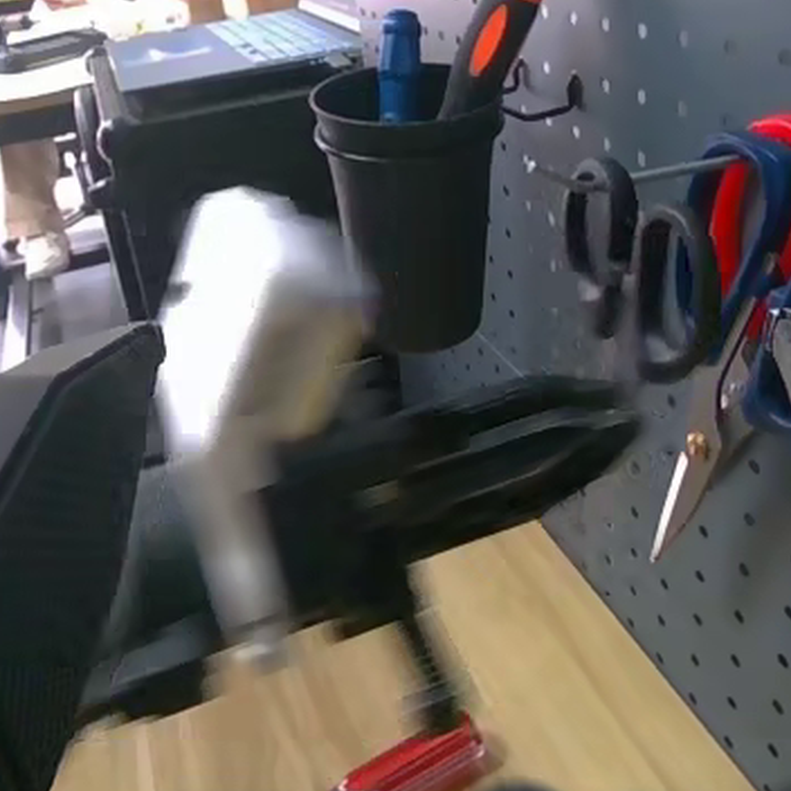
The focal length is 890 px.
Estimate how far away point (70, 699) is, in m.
0.077
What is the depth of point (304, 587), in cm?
20.8
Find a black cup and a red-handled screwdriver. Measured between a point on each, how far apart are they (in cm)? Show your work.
Black cup: pixel (410, 180), depth ~ 37.0 cm
Red-handled screwdriver: pixel (504, 14), depth ~ 36.1 cm
Offset across the image ~ 7.7 cm
Depth offset = 37.0 - 36.1 = 0.9 cm
Total distance = sqrt(offset across the image**2 + depth offset**2) = sqrt(7.7**2 + 0.9**2) = 7.8 cm
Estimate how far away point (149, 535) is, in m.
0.203
